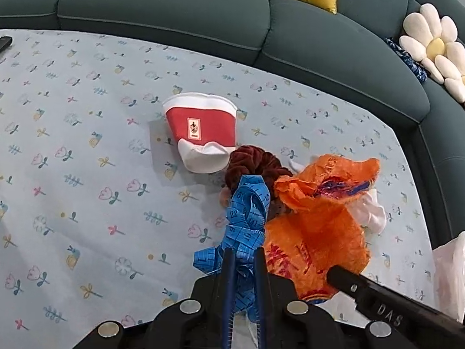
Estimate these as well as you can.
What's the range from the camera to the pale plastic bag near <454, 257>? Answer: ~317 millimetres.
In the real world, how wide is the red-and-white paper cup? Answer: ~70 millimetres.
what's the real distance the red-and-white paper cup near <200, 119> to the pale plastic bag near <454, 257> Answer: ~427 millimetres.
